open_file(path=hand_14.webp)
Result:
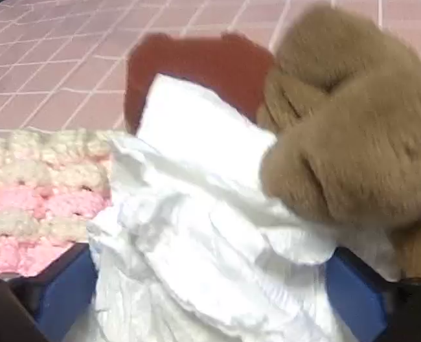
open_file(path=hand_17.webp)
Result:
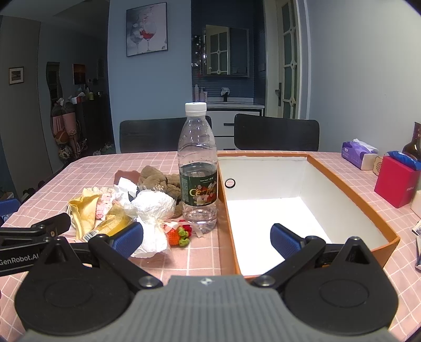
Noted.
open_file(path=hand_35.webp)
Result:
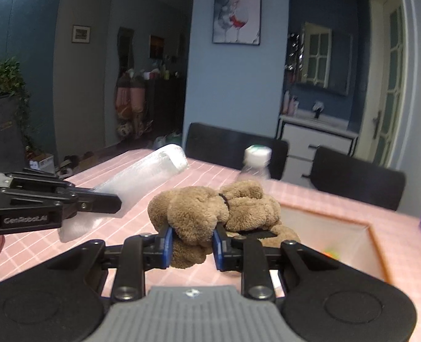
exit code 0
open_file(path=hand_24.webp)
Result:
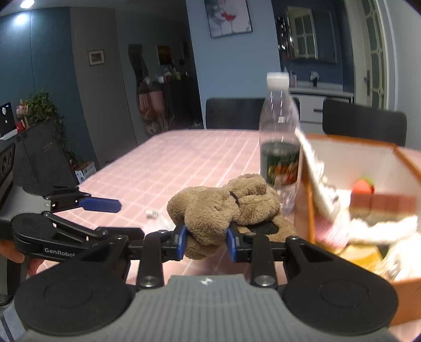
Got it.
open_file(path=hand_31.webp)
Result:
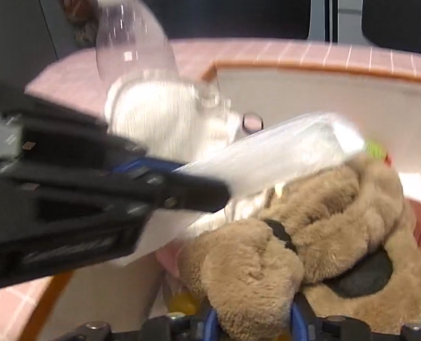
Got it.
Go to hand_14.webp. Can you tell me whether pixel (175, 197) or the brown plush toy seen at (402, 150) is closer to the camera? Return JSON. {"answer": "brown plush toy seen at (402, 150)"}
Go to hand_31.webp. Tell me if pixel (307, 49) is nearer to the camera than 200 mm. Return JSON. {"answer": false}
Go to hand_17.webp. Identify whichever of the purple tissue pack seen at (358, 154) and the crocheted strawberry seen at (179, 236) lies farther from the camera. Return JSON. {"answer": "purple tissue pack"}
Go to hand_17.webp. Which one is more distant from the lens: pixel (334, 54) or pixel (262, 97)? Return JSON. {"answer": "pixel (262, 97)"}
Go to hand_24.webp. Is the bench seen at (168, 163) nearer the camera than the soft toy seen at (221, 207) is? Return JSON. {"answer": false}
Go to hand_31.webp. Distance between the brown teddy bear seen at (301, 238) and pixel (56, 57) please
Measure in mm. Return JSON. {"answer_mm": 2982}
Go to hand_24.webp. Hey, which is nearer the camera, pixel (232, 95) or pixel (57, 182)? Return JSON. {"answer": "pixel (57, 182)"}
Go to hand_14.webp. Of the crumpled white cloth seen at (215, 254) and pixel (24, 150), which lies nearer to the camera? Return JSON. {"answer": "crumpled white cloth seen at (215, 254)"}
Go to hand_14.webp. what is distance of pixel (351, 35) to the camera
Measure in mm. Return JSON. {"answer_mm": 143}
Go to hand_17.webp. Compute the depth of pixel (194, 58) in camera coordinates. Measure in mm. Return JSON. {"answer_mm": 1961}
